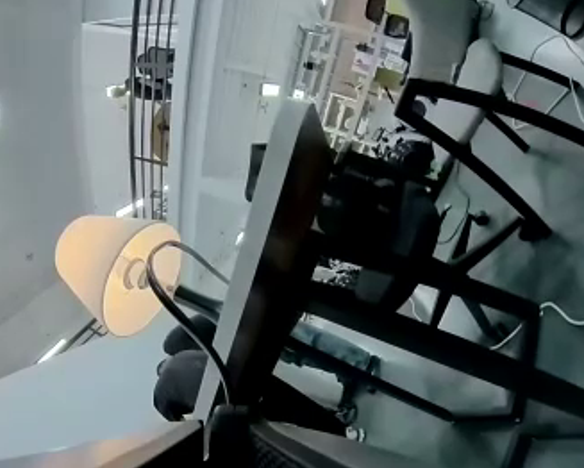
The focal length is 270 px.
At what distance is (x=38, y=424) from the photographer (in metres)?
0.99

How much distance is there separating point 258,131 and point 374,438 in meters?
4.10

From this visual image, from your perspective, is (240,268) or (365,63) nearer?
(240,268)

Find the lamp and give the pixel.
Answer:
[113, 272]

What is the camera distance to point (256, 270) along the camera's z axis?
173mm

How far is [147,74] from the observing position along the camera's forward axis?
3069mm

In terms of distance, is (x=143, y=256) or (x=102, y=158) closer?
(x=143, y=256)

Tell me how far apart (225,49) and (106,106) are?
2.24 meters

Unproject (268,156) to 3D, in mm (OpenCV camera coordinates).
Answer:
(-12, -45, 156)

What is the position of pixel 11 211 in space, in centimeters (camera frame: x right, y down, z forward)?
(-412.7, -58.6, 280.4)

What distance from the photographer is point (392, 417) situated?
1111 mm

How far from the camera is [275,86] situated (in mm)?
3853

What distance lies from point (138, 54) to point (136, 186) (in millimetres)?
1914

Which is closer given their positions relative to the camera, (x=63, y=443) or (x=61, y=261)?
(x=61, y=261)

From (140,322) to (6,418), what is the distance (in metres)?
1.96

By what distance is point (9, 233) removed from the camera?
2.84m

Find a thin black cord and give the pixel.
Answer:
[181,317]

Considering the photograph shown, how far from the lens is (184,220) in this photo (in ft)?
11.93

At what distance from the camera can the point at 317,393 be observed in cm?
180.0
